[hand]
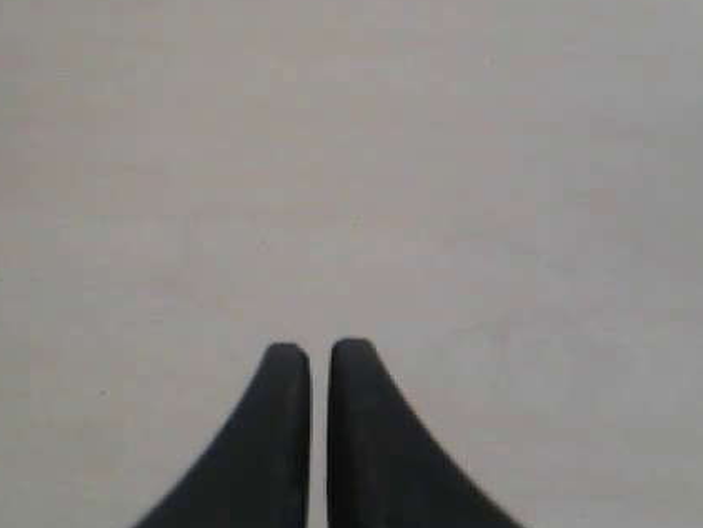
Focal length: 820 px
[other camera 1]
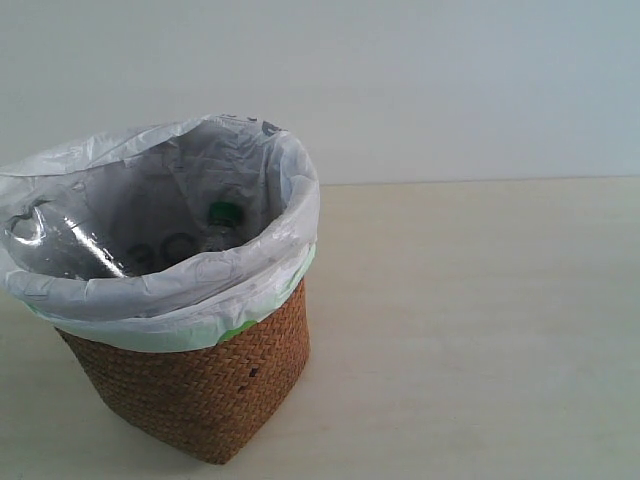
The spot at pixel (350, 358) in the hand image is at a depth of 4.5 inches.
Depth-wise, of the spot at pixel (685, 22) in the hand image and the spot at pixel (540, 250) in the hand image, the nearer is the spot at pixel (540, 250) in the hand image.
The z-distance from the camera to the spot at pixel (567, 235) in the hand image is 15.3 inches.
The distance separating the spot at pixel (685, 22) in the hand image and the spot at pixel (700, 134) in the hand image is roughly 5.0 inches.
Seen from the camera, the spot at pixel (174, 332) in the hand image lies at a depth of 13.9 inches.
